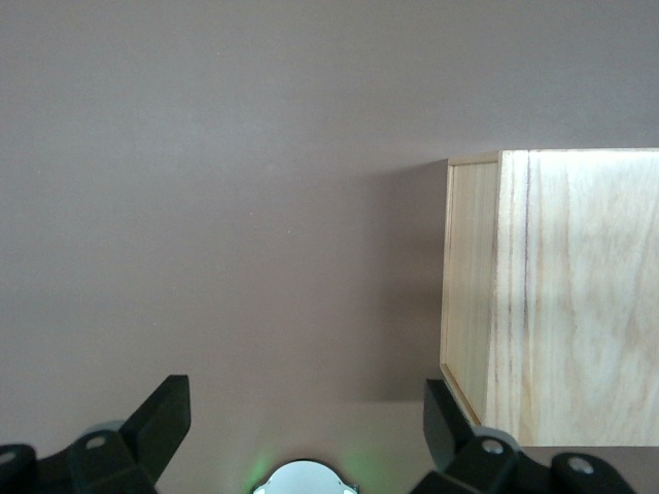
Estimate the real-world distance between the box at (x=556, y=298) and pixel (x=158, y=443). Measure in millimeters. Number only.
433
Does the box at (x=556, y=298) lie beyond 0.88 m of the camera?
Nope.
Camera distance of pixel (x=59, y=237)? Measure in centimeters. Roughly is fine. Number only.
65
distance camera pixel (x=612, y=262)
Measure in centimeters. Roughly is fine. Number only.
43
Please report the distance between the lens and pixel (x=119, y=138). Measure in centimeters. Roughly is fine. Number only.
62
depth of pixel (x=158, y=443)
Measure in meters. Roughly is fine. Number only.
0.12
